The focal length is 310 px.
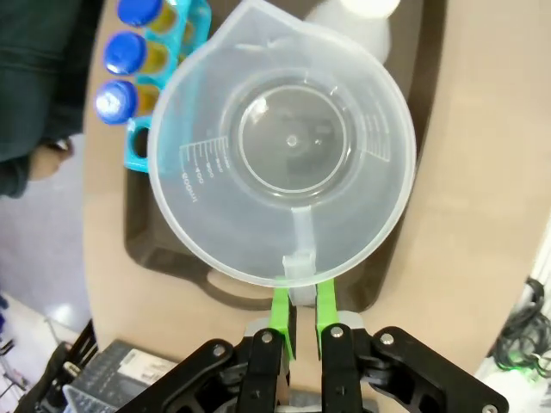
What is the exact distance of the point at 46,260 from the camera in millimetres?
1544

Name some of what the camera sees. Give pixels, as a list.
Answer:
- clear beaker (283, 146)

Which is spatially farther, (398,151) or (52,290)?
(52,290)

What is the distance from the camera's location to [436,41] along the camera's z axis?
0.772 ft

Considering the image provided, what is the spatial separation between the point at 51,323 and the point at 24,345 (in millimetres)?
675

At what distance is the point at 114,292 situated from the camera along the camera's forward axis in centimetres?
38.8

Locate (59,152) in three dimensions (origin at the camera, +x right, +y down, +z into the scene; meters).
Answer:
(-0.420, -0.114, 0.493)

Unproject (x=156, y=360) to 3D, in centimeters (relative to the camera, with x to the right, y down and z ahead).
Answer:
(-17.6, 21.5, 39.5)

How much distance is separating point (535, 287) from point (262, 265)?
24.00 inches

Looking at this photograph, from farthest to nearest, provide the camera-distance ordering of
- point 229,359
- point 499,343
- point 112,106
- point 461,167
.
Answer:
point 499,343, point 461,167, point 112,106, point 229,359

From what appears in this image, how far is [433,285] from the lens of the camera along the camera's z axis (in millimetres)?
333

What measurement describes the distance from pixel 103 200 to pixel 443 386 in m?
0.39

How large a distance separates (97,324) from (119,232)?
18.3 cm

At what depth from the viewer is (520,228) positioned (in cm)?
30.1

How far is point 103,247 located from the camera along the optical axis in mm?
369

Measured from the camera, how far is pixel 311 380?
39.5cm

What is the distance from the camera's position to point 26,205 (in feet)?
4.77

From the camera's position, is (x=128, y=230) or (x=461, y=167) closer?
(x=461, y=167)
